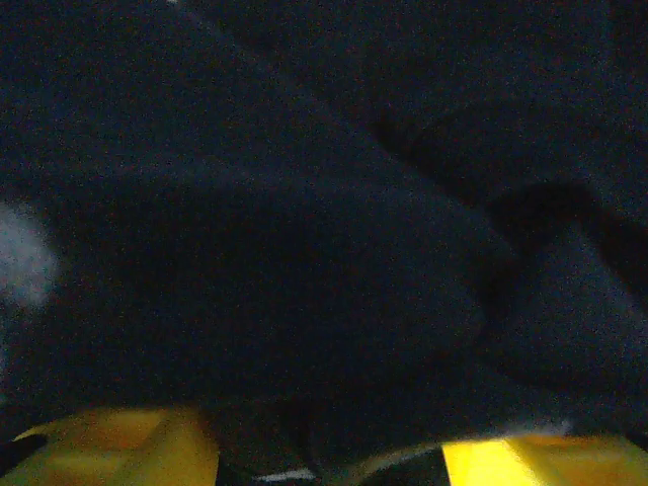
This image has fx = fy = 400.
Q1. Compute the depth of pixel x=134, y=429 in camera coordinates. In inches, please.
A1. 2.8

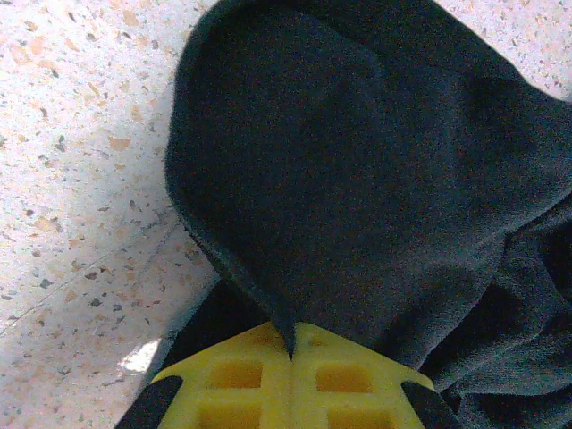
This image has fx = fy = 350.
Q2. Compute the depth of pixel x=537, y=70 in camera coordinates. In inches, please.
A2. 6.8

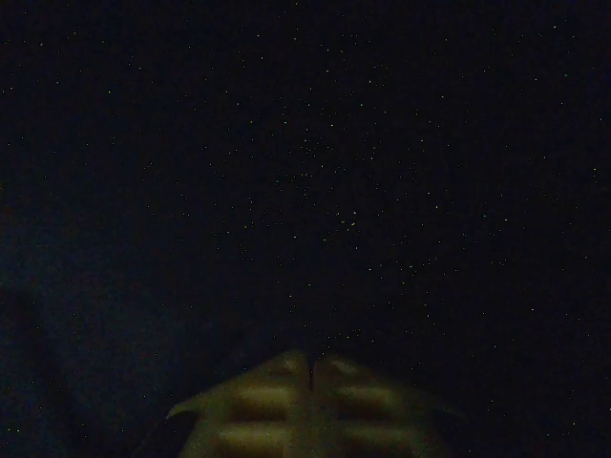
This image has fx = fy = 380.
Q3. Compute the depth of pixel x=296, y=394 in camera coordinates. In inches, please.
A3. 2.7

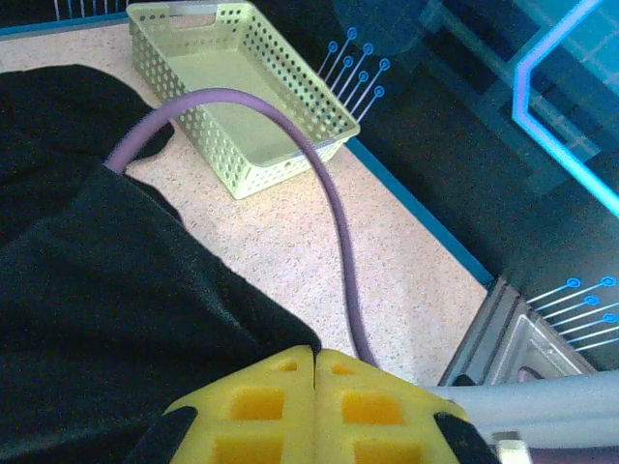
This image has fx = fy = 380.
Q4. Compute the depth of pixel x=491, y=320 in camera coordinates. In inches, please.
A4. 23.0

